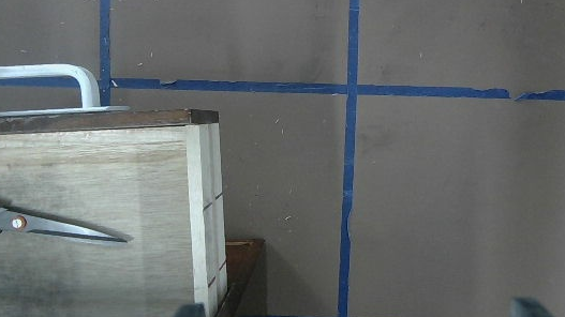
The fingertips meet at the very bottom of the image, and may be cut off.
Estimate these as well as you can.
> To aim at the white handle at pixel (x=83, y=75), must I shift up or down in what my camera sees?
up
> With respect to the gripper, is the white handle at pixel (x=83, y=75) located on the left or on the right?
left
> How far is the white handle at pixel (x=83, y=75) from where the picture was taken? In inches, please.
19.4 inches
